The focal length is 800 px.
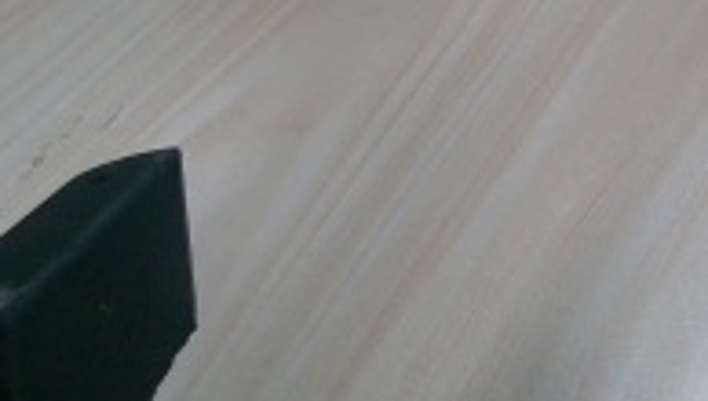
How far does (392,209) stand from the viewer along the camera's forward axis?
0.200m

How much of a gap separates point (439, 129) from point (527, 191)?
0.094 ft

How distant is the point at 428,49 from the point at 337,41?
0.026m

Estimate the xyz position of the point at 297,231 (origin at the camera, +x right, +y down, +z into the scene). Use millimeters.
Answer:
(-13, 7, 198)

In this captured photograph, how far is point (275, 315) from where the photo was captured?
189 mm

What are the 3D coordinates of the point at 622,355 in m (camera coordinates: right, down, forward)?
(0.063, 0.037, 0.184)

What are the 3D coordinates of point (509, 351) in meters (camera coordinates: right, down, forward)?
(0.037, 0.035, 0.185)

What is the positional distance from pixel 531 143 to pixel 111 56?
0.115m

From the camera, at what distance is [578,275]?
19.2 centimetres

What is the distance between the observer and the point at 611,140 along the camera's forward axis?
20.8 centimetres

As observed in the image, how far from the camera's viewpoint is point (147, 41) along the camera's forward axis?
0.222 m

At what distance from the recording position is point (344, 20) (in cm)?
22.5

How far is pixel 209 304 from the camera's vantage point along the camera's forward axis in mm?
191

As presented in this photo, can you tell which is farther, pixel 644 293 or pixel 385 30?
pixel 385 30

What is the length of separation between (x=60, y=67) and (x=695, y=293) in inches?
6.86

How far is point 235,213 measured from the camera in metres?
0.200

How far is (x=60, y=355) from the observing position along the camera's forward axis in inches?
2.94

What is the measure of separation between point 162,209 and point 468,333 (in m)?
0.109

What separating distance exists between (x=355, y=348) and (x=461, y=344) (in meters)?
0.024

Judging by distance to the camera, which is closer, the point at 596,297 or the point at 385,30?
the point at 596,297
